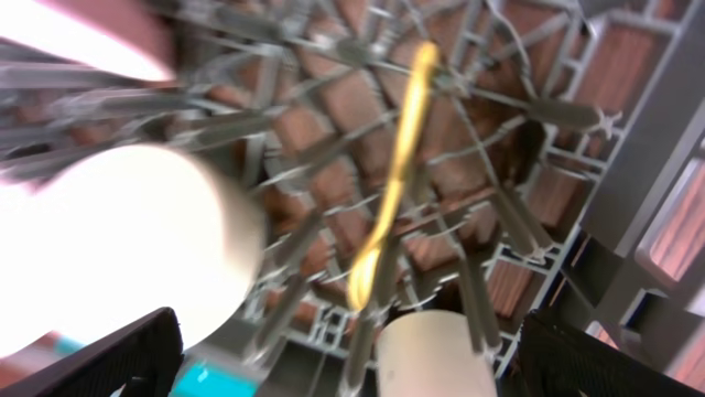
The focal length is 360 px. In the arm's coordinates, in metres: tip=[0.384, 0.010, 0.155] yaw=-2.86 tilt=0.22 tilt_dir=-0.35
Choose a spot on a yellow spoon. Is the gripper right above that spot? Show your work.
Yellow spoon: pixel (416, 98)
Going straight down, the gripper lands at: (389, 192)
Gap right in the picture ~ 0.013 m
Gap up in the picture ~ 0.056 m
Picture right, in the arm's axes = (cos(yaw), sin(yaw)) = (cos(-2.86), sin(-2.86)) = (-0.961, -0.278)
Picture up, in the arm's axes = (-sin(yaw), cos(yaw)) = (0.278, -0.961)
Move = gap right * picture right + gap up * picture up = 0.013 * (-0.961, -0.278) + 0.056 * (0.278, -0.961) = (0.003, -0.057) m
Target = tip + move = (0.384, 0.010) + (0.003, -0.057) = (0.387, -0.047) m
Distance to move = sqrt(0.003**2 + (-0.057)**2) = 0.057 m
Lined up (within 0.02 m)? 0.057 >= 0.02, so no
